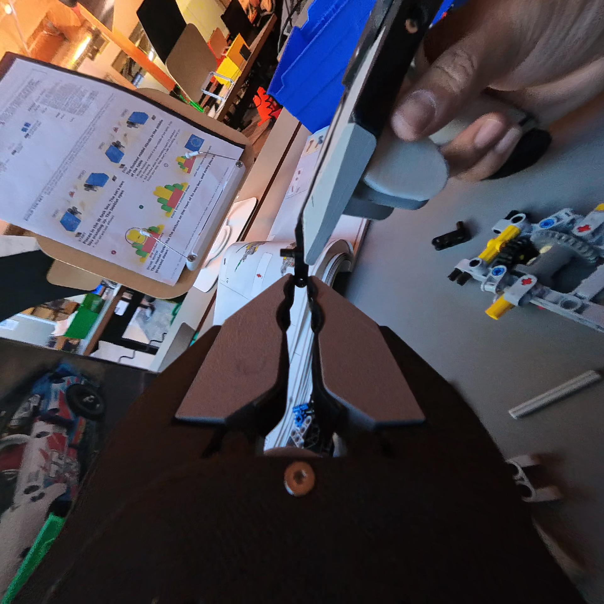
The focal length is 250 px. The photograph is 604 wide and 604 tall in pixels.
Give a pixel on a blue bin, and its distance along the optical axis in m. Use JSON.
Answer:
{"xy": [313, 72], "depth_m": 0.352}

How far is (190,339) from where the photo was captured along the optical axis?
47.1cm

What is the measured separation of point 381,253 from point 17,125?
24.31 inches

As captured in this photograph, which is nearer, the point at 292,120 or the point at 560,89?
the point at 560,89

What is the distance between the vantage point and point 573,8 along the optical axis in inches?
3.95

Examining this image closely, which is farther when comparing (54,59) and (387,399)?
(54,59)

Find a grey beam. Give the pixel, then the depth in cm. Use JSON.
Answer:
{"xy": [555, 394], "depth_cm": 11.8}

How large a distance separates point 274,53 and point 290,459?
102.66 inches

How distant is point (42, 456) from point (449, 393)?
18.53 inches

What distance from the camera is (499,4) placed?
0.341 ft

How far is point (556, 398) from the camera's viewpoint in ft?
0.387

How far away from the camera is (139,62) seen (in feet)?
15.811

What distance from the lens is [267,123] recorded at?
3365mm

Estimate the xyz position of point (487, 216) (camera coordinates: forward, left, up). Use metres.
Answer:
(0.179, -0.131, 0.061)

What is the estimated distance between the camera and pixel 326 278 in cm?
23.0

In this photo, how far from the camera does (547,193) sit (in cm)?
15.9

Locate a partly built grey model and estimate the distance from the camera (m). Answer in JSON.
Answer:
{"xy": [536, 265], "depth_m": 0.127}

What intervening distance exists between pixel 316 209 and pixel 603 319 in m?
0.128

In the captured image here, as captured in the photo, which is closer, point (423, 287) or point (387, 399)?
point (387, 399)

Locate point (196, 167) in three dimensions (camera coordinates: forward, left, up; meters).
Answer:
(0.442, 0.185, 0.235)
